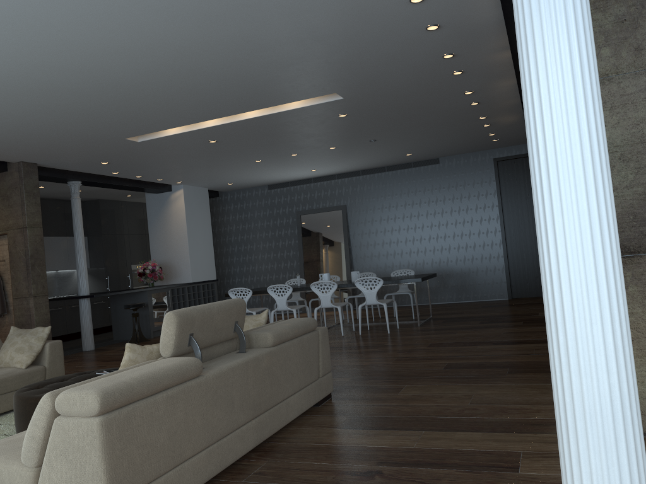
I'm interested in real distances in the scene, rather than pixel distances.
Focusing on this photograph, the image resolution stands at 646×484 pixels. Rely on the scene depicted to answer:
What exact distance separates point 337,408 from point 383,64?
3299 millimetres

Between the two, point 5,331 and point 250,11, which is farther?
point 5,331

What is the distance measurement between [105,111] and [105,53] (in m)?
1.69

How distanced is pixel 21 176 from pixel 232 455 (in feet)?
21.8

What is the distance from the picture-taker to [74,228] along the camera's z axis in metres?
9.54

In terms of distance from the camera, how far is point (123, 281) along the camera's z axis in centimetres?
1298

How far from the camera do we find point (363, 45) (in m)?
4.95

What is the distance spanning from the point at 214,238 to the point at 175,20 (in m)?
9.70

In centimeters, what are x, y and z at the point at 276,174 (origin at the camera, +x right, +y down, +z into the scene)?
(-97, -140, 1166)

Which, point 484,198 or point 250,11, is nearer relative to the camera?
point 250,11

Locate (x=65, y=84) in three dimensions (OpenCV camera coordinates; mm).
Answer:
(-2390, -1459, 5188)

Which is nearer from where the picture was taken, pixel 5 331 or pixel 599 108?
pixel 599 108

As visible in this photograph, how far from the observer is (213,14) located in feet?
13.3

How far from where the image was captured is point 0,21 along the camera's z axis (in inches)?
151

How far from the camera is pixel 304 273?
41.1ft

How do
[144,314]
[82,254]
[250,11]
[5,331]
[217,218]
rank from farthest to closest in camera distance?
[217,218]
[144,314]
[82,254]
[5,331]
[250,11]

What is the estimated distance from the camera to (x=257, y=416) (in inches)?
137

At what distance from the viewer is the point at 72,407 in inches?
93.0

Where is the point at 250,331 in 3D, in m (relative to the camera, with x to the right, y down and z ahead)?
(-0.51, 0.62, 3.89)

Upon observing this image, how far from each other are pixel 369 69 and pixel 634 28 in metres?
2.86

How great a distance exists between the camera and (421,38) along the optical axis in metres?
4.93

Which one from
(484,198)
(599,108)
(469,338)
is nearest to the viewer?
(599,108)

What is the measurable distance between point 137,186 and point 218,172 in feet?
5.31
